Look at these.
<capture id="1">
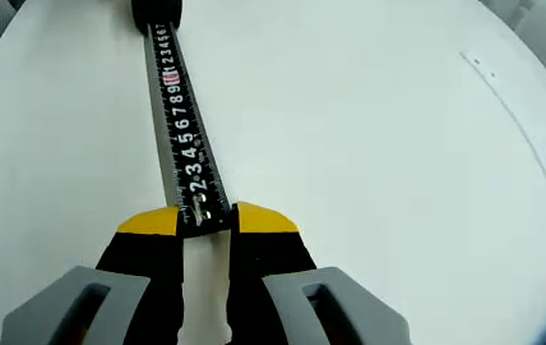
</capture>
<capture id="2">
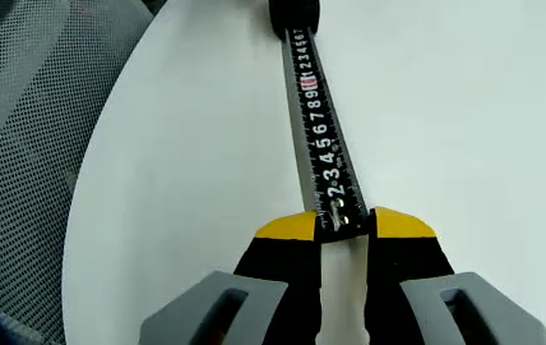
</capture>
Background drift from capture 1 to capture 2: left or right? right
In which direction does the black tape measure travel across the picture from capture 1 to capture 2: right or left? right
